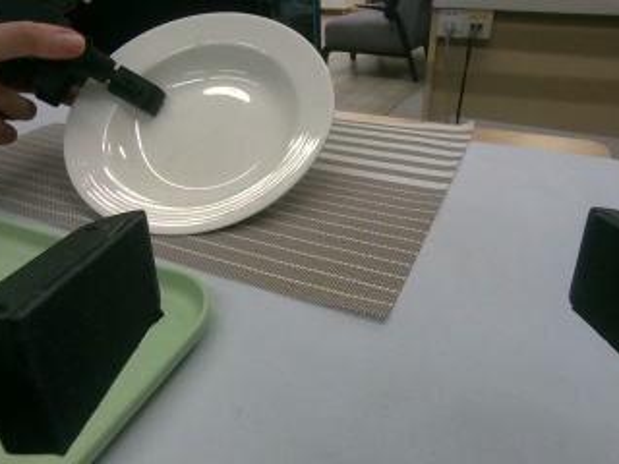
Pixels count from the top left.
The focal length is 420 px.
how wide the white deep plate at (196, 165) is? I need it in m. 0.210 meters
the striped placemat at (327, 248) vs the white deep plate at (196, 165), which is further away the white deep plate
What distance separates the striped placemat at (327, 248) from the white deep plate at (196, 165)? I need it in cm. 13.4 centimeters
